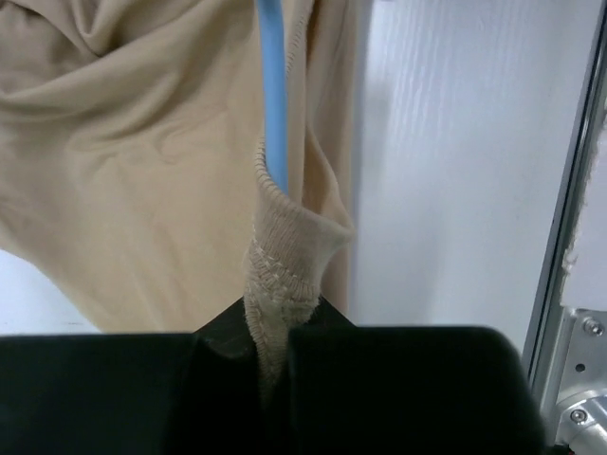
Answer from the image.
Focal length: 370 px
Find the depth of pixel [372, 256]. Use millimeters.
262 millimetres
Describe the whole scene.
Tan cloth with a stitched edge lies across a smooth white surface, and part of it is bunched up between dark gripper jaws at the bottom. A narrow blue strip runs down to the bunched cloth from the top. Along the right side there is a metal frame with bolts.
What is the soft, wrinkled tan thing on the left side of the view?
It is a piece of fabric, probably a garment.
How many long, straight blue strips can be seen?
There is one blue strip.
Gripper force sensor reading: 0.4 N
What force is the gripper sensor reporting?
0.4 N
What is the depth value of the t-shirt at [143, 161] (millimeters)?
256 millimetres
